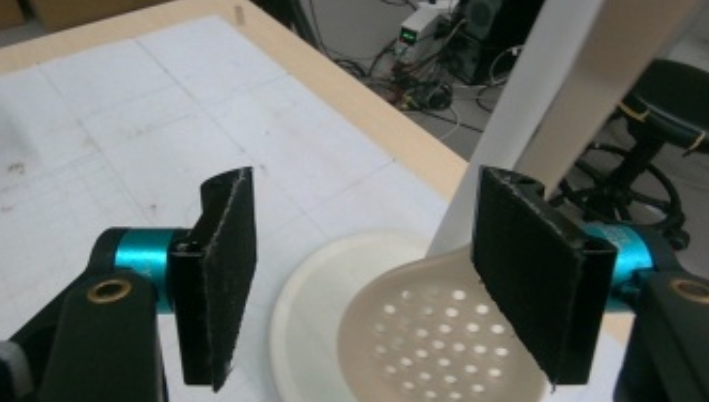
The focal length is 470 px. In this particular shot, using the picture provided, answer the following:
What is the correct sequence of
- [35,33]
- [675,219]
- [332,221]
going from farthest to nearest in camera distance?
1. [35,33]
2. [675,219]
3. [332,221]

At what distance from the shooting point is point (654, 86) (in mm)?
1021

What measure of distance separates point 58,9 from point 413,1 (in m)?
1.521

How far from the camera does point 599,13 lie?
6.25 inches

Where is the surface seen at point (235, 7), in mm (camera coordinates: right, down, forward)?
(-192, -313, 726)

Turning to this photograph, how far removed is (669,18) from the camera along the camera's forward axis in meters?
0.159

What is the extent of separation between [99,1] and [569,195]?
1817mm

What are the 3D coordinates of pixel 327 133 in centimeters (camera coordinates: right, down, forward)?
(-3.2, -7.8, 53.7)

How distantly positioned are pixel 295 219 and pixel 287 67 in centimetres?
27.8

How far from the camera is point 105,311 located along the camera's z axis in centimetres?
6.0

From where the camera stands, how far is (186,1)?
28.48 inches

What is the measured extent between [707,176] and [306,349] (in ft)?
5.779

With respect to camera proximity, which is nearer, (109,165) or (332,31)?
(109,165)

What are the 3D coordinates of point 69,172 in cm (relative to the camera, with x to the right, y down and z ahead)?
(-29.2, -2.9, 45.1)

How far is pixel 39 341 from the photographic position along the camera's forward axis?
0.205 feet

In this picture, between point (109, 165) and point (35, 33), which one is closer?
point (109, 165)

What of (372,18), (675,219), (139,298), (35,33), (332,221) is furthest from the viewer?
(372,18)

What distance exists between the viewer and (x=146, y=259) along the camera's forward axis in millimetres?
73

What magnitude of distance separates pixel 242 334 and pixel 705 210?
1.641m

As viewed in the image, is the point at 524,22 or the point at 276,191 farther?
the point at 524,22

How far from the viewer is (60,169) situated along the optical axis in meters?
0.450

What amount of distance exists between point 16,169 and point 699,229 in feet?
5.593

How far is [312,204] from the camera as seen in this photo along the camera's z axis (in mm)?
468
